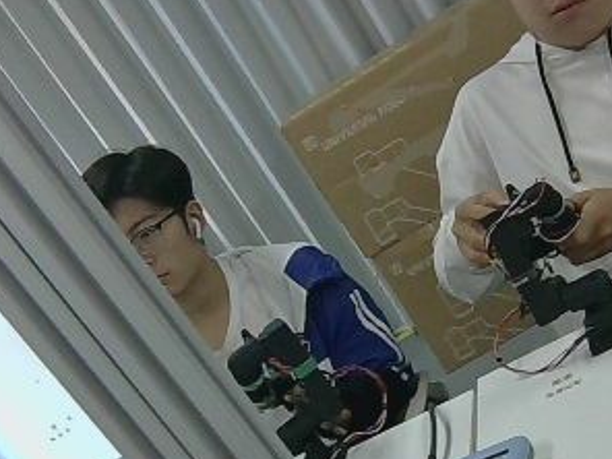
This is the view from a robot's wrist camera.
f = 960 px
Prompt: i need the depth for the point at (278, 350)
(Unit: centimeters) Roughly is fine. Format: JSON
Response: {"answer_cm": 124}

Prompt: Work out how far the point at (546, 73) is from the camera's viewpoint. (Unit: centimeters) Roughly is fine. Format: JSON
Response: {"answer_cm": 143}

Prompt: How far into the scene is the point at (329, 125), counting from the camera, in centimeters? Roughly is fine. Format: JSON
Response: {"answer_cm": 293}

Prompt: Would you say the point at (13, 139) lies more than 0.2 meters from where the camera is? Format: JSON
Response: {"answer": true}

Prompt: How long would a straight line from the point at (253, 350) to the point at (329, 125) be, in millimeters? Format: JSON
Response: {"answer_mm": 1765}

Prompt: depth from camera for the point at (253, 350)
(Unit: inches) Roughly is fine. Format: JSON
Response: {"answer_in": 48}

